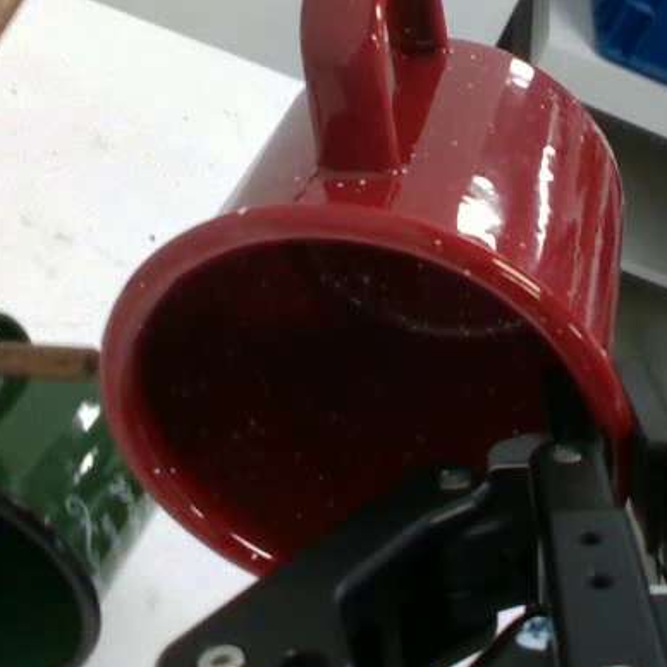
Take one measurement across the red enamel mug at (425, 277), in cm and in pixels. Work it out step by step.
Real span ≈ 11.2 cm
Edges: (254, 571), (543, 75)
Apparent span = √((543 - 254)² + (571 - 75)²) = 574 px
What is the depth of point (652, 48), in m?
1.137
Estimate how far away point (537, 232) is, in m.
0.162
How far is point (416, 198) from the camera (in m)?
0.153
